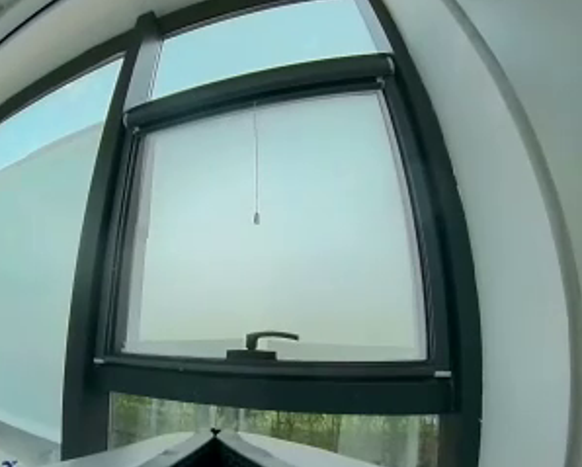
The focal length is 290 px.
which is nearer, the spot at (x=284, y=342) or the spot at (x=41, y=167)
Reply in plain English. The spot at (x=284, y=342), it seems.
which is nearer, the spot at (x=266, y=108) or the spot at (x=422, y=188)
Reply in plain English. The spot at (x=422, y=188), it seems.
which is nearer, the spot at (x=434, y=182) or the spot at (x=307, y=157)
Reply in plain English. The spot at (x=434, y=182), it seems.
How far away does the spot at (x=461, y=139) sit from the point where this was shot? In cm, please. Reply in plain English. 59.6 centimeters from the camera.
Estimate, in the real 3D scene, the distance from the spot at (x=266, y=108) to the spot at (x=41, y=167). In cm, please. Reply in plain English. Around 101.8 centimeters, point to point.
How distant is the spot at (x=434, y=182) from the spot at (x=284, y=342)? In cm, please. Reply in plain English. Estimated: 49.1 centimeters.
